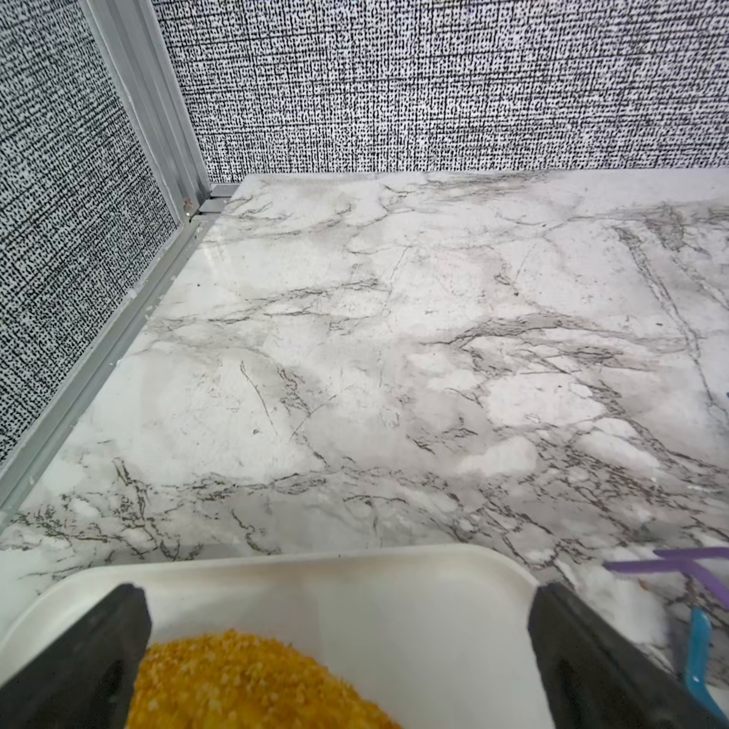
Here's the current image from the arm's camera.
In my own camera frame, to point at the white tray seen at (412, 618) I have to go down.
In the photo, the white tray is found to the right of the gripper.
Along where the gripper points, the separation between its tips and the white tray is 0.038 meters.
